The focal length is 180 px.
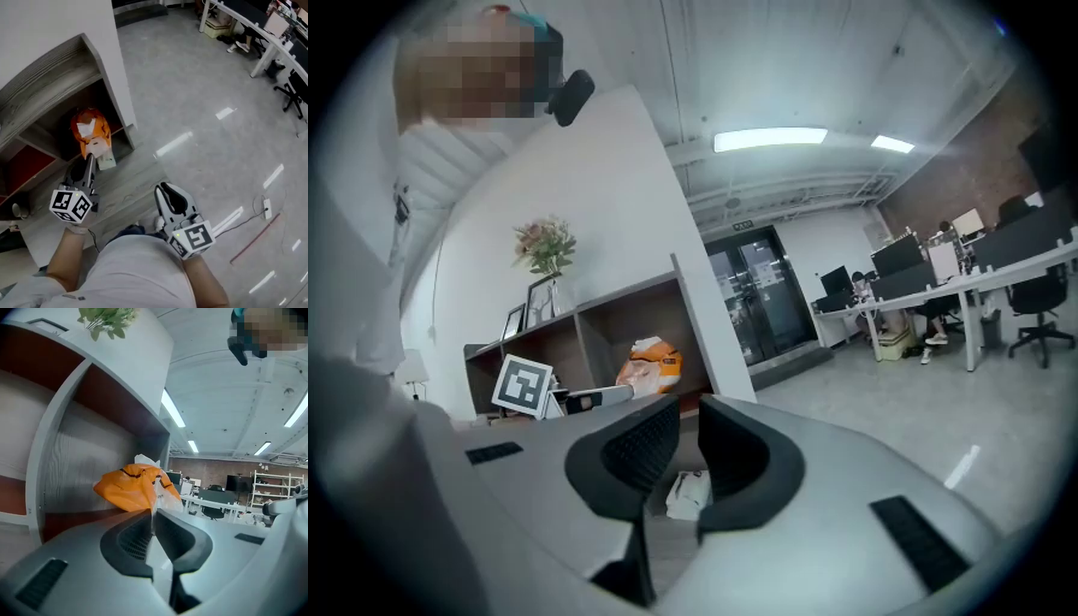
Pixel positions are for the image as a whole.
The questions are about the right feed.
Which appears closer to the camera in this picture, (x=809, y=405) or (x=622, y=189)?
(x=622, y=189)

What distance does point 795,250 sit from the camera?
126.52 inches

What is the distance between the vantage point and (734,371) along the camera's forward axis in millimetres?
466

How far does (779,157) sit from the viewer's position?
1835 mm

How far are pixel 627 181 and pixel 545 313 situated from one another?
553mm

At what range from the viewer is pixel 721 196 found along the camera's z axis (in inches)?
90.10

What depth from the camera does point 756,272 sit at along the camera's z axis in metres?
3.27

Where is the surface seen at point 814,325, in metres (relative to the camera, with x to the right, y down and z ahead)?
(2.302, 0.359, 3.019)

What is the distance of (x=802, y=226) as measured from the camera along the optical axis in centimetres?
325.1

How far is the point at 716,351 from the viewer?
476mm

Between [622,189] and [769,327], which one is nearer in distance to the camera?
[622,189]

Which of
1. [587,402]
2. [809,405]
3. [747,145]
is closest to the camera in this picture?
[587,402]

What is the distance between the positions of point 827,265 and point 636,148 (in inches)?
151.40

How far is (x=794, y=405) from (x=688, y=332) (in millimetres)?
2372

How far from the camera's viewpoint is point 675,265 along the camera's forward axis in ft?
1.26

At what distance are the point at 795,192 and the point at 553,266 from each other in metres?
3.68

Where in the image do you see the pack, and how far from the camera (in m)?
(649, 364), 0.302 m

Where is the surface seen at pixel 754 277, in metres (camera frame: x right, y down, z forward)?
(1.149, -0.539, 3.264)
